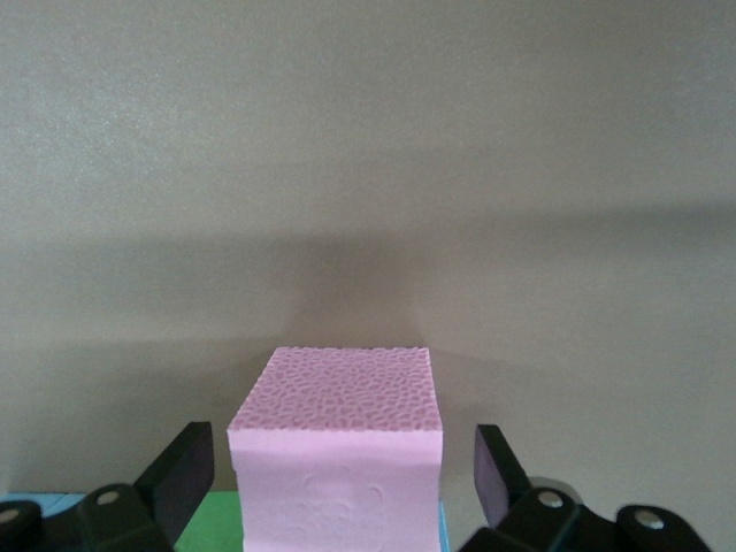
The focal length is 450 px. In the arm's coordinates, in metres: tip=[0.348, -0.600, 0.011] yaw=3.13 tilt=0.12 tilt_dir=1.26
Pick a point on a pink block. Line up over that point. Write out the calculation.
Pink block: pixel (336, 461)
Spot straight below the gripper: (343, 449)
Error right in the image ≈ 0.003 m
Error up in the image ≈ 0.022 m (measured parallel to the ground, though from here the point appears below the landing spot)
Image right, in the arm's axes = (cos(yaw), sin(yaw)) = (cos(3.13), sin(3.13)) = (-1.000, 0.012)
Image up, in the arm's axes = (-sin(yaw), cos(yaw)) = (-0.012, -1.000)
Move = error right * image right + error up * image up = 0.003 * (-1.000, 0.012) + 0.022 * (-0.012, -1.000) = (-0.003, -0.022) m
New position = tip + move = (0.348, -0.600) + (-0.003, -0.022) = (0.345, -0.622) m
Distance to move = sqrt((-0.003)^2 + (-0.022)^2) = 0.022 m
Lined up before moving (within 0.02 m)? 0.022 >= 0.02, so no
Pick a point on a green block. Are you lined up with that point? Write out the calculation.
Green block: pixel (217, 523)
Spot straight below the gripper: (343, 449)
Error right in the image ≈ -0.052 m
Error up in the image ≈ -0.035 m
Image right, in the arm's axes = (cos(yaw), sin(yaw)) = (cos(3.13), sin(3.13)) = (-1.000, 0.012)
Image up, in the arm's axes = (-sin(yaw), cos(yaw)) = (-0.012, -1.000)
Move = error right * image right + error up * image up = -0.052 * (-1.000, 0.012) + (-0.035) * (-0.012, -1.000) = (0.052, 0.034) m
New position = tip + move = (0.348, -0.600) + (0.052, 0.034) = (0.400, -0.566) m
Distance to move = sqrt(0.052^2 + 0.034^2) = 0.062 m
Lined up (within 0.02 m)? 0.062 >= 0.02, so no
